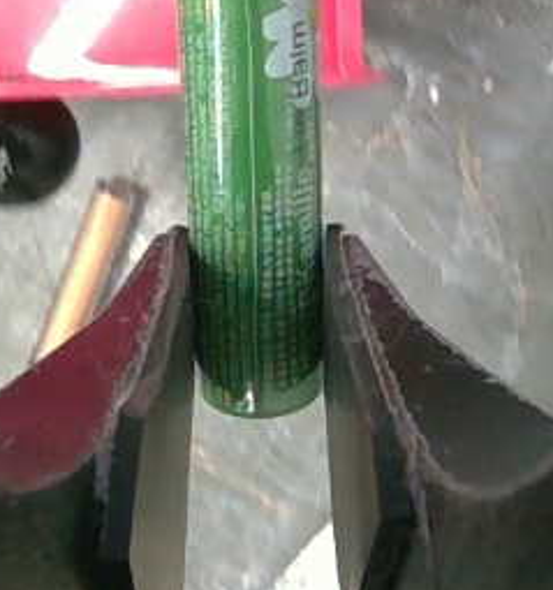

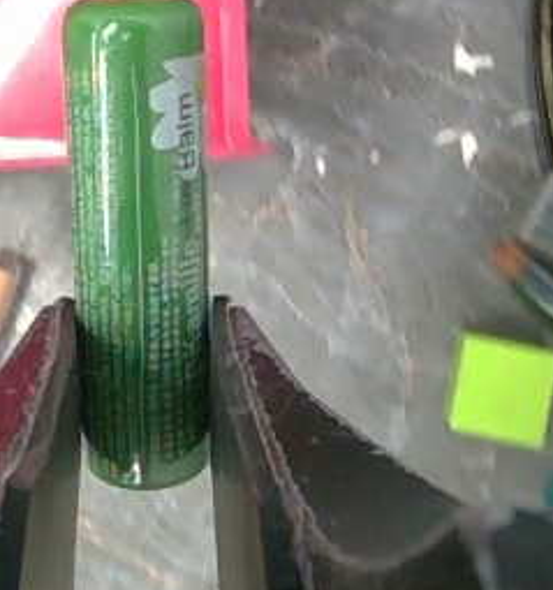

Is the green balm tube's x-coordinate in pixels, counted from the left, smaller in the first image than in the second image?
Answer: No.
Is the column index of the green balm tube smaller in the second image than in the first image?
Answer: Yes.
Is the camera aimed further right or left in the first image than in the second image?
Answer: Left.
